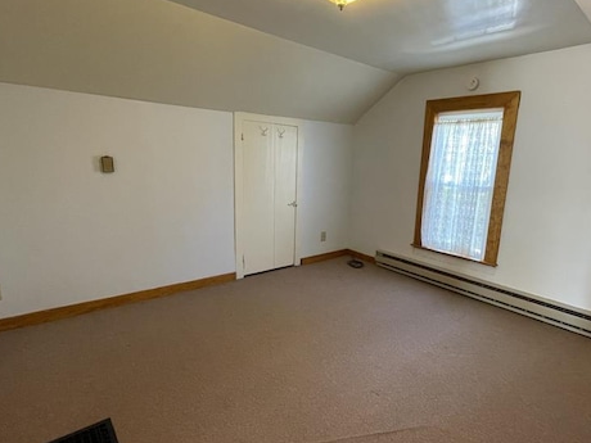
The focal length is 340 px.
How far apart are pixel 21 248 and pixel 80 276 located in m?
0.45

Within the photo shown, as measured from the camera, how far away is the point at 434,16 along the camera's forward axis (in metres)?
2.22

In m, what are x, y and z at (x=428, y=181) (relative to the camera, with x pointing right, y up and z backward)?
(1.53, 0.45, -3.71)

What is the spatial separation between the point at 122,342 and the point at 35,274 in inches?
37.5

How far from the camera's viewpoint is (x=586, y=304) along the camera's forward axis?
101 inches

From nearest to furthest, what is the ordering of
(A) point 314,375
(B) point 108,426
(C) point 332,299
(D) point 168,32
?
1. (B) point 108,426
2. (A) point 314,375
3. (D) point 168,32
4. (C) point 332,299

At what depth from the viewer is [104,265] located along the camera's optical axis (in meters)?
3.24

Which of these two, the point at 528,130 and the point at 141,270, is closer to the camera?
the point at 528,130

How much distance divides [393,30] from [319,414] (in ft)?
8.79

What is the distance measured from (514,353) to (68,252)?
3.65m

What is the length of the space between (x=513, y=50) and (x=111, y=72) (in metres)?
3.29

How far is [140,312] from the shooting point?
3.17 m

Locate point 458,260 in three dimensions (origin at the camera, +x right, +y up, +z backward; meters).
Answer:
(1.79, -0.42, -3.49)

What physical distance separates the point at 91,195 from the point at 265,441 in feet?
8.11

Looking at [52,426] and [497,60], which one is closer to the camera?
[52,426]

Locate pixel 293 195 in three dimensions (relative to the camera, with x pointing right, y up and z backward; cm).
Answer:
(1, 32, -430)

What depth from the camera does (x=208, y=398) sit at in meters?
2.03

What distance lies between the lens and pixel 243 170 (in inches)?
152

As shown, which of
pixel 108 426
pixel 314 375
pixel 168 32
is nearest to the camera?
pixel 108 426

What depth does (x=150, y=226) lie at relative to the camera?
11.3ft

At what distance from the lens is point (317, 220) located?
4582 mm

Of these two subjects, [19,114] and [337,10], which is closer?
[337,10]

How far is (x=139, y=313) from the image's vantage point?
10.3 ft
